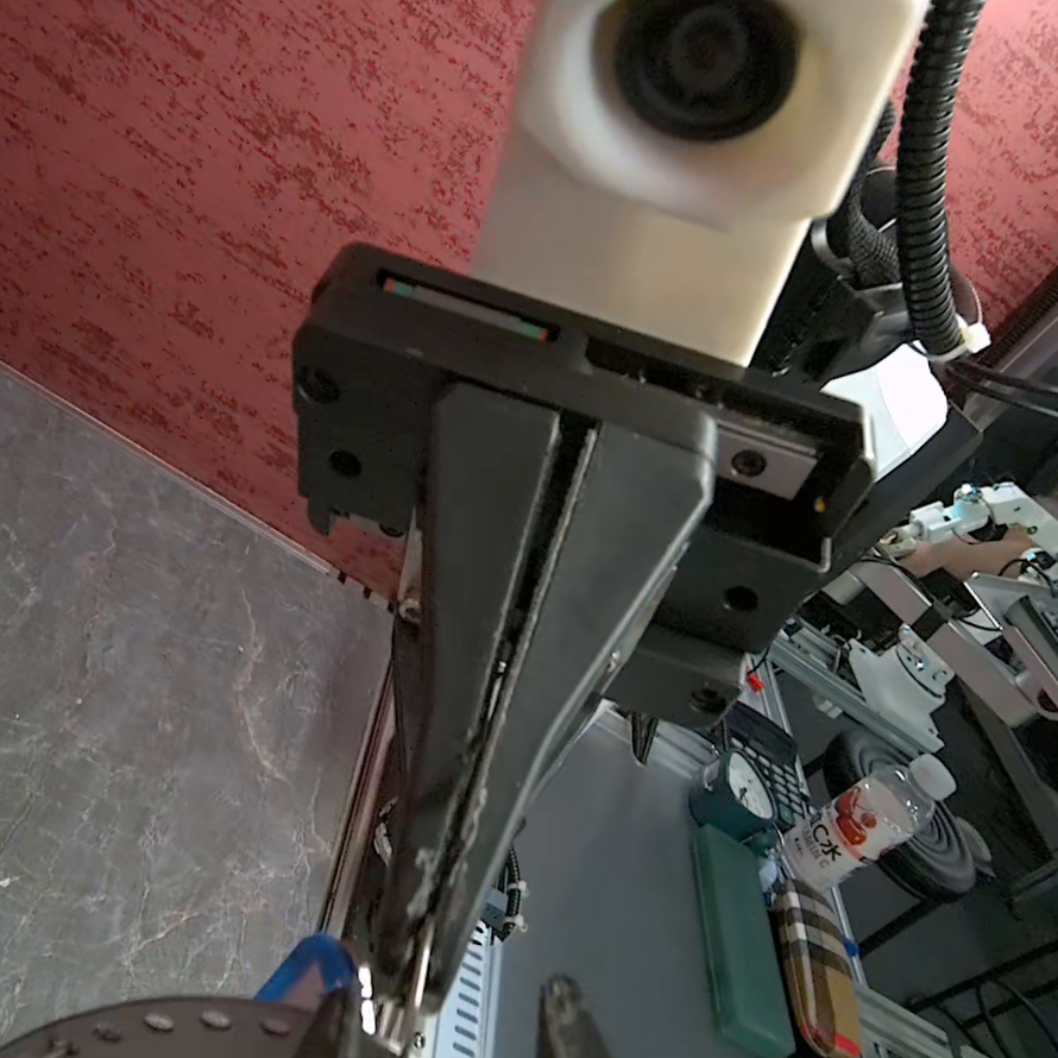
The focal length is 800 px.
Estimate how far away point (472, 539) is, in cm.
12.0
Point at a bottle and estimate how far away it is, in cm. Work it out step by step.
Location: (885, 806)
Opposite edges: (790, 877), (944, 766)
Size in the image = √((944 - 790)² + (877 - 766)²) = 190 px
Actual size ≈ 18.4 cm
Depth = focal length · actual size / size in the image = 800 · 18.4 / 190 = 77.5 cm
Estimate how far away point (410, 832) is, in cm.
10.7
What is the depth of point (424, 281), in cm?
14.4
